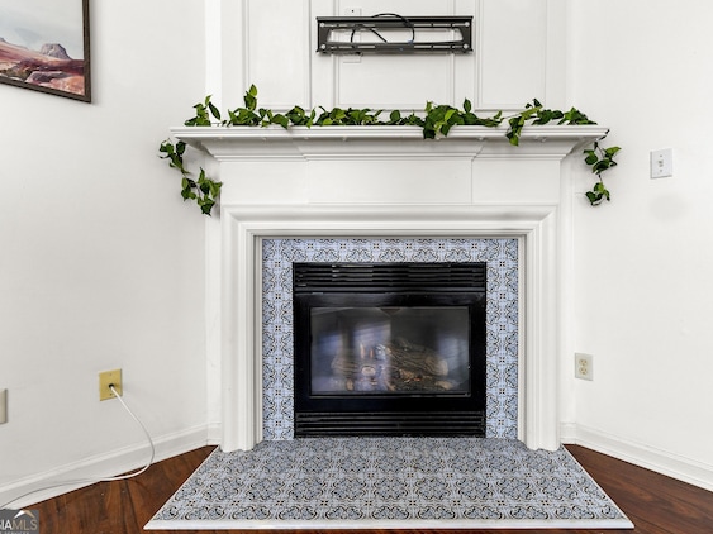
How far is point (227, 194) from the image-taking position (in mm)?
1555

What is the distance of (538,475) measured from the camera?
136 cm

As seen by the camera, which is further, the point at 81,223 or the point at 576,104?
the point at 576,104

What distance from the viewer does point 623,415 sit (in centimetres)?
150

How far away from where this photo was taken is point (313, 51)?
163 centimetres

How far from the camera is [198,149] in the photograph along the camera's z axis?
161 centimetres

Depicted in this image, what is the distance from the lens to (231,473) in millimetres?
1404

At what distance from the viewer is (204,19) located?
1654 mm

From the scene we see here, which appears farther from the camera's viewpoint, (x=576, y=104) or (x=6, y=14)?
(x=576, y=104)

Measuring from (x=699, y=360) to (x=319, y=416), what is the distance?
1523mm

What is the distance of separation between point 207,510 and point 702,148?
213 cm

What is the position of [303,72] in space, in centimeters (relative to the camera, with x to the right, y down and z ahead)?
(-24, -87, 163)

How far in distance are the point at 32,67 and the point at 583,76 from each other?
7.05 feet

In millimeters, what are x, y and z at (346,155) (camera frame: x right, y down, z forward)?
(-41, -462, 1506)

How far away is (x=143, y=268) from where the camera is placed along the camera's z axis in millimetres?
1515

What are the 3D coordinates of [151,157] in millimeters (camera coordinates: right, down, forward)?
(-846, -452, 1522)

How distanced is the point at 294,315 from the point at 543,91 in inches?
59.5

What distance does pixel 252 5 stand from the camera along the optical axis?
5.34 ft

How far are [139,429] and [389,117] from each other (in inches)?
66.0

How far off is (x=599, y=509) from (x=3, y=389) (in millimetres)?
2010
